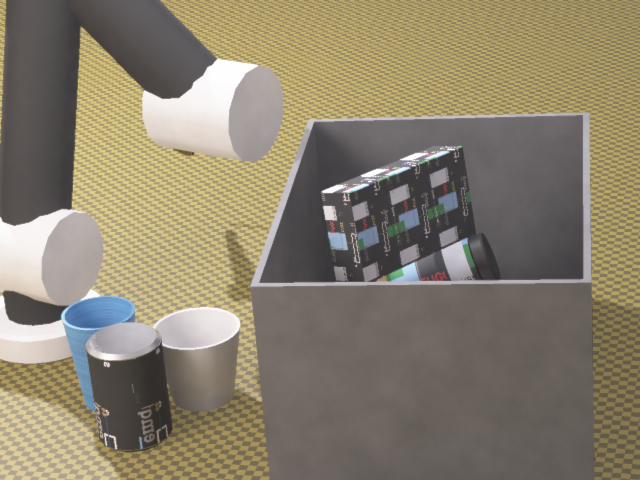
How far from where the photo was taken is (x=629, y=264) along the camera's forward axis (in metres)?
2.135

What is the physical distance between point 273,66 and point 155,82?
87.9 cm

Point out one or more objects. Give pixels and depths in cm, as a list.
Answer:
- box [398,214]: 181.1 cm
- can [129,386]: 180.8 cm

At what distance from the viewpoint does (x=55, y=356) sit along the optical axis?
79.48 inches

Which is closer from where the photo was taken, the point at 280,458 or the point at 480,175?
the point at 280,458

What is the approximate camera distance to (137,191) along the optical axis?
2.436 metres

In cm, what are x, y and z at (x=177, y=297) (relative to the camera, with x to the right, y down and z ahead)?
(-16.4, 6.6, 214.6)

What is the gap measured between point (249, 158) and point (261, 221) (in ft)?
1.140

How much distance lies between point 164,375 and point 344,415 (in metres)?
0.222

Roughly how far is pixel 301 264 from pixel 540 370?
34.2cm

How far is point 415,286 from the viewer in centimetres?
163.9

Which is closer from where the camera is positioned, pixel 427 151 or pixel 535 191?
pixel 427 151

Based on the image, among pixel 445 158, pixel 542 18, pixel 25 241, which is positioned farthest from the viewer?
pixel 542 18

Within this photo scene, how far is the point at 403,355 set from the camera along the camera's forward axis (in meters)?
1.670

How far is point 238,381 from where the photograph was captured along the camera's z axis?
6.419 ft

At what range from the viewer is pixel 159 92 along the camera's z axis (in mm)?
1972

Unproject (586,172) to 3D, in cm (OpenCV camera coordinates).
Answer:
(26.1, -6.6, 183.2)

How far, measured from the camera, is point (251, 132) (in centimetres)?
197.4
